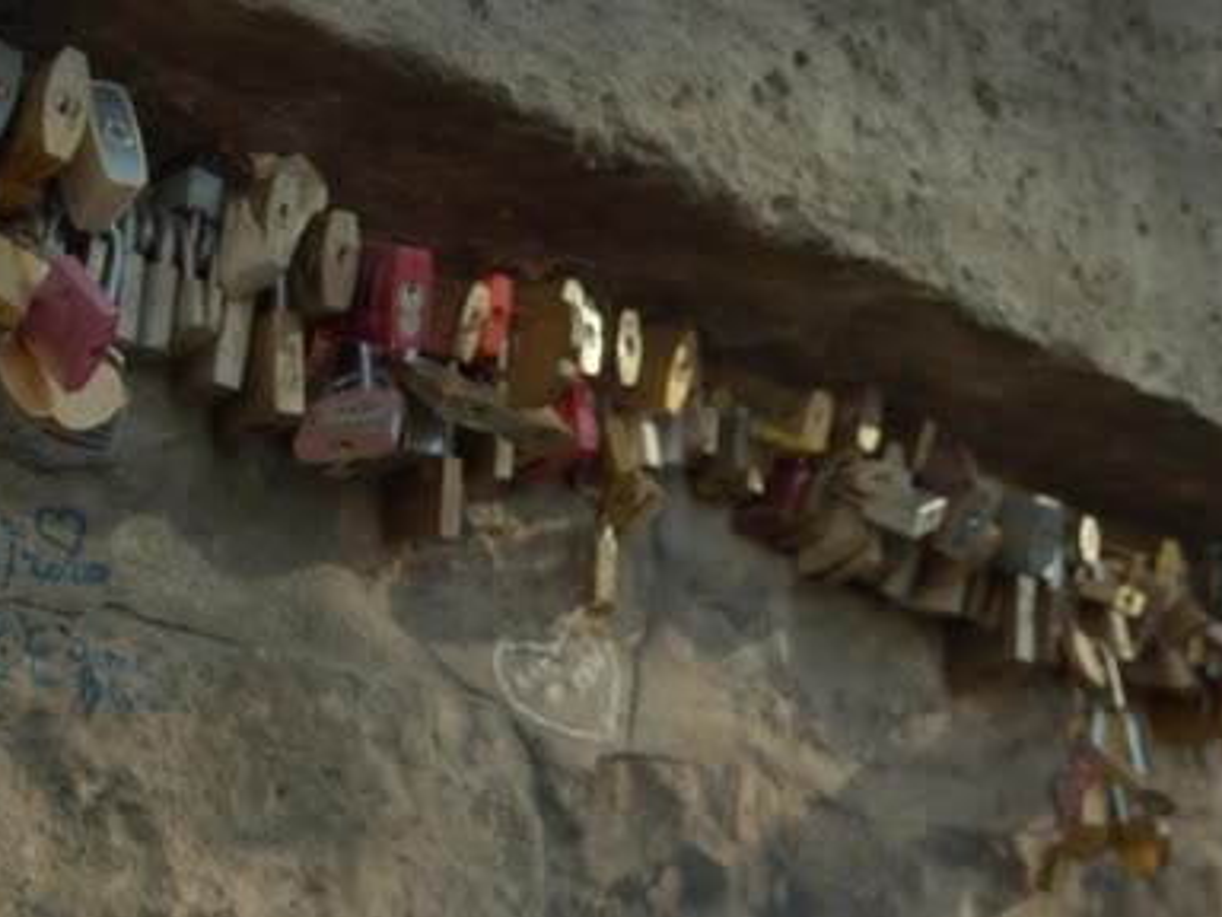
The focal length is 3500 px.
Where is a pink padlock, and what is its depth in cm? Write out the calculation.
Location: (71, 319)
Edge pixels: (62, 386), (112, 237)
Span in pixels = √((112 − 62)² + (386 − 237)²) = 157 px
Actual span ≈ 5.5 cm
Distance from the camera = focal length × actual span / span in pixels = 3500 × 5.5 / 157 = 122.6 cm
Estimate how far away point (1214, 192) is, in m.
1.62
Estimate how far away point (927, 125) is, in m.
1.47
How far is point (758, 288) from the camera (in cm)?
144.0
